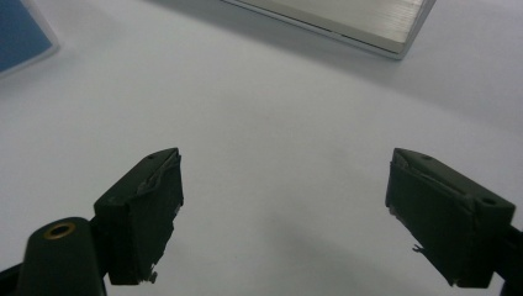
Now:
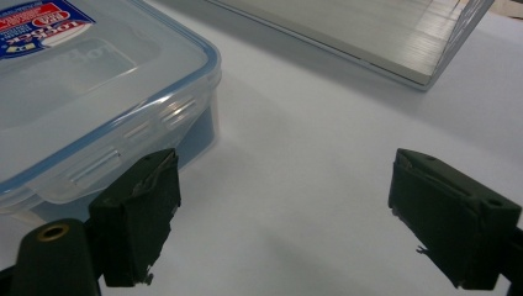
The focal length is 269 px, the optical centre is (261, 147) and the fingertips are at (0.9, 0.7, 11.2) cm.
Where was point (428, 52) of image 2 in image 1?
[401, 18]
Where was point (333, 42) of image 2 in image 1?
[302, 16]
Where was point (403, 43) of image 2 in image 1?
[375, 11]
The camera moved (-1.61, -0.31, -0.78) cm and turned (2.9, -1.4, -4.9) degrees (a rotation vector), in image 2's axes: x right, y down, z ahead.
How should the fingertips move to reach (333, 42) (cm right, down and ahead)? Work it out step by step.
Same point in image 1: (302, 16)
Lens distortion: small
Corrected for the turn = (302, 16) rotated by (-2.9, 1.4, 4.9) degrees = (318, 36)
Shift in x = 318 − 333 = -15 px
Pixels from centre = 318 − 261 = 57 px
Depth = (focal length × move right − pixels from centre × move ahead) / shift = (269 × (-1.61) − 57 × (-0.78)) / (-15) = (-433.09 − (-44.46)) / (-15) = -388.63 / (-15) = 25.9 cm
Right of the camera = (x − centre x) × depth / focal length = (333 − 261) × 25.9 / 269 = 6.9 cm
Down from the camera = (y − centre y) × depth / focal length = (42 − 147) × 25.9 / 269 = -10.1 cm
Offset = (right, down, depth) − fingertips = (6.9, -10.1, 25.9) − (0.9, 0.7, 11.2) = (6.0, -10.8, 14.7) cm
Between the fingers? no
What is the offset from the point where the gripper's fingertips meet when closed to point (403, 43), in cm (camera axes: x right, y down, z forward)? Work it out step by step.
Same point in image 1: (375, 11)
Lens distortion: small, but the point shifts too little to triangulate reliably
Depth ≈ 25.5 cm
Right of the camera ≈ 13.7 cm
Down from the camera ≈ -10.0 cm
Offset = (right, down, depth) − fingertips = (13.7, -10.0, 25.5) − (0.9, 0.7, 11.2) = (12.8, -10.7, 14.3) cm
Between the fingers? no
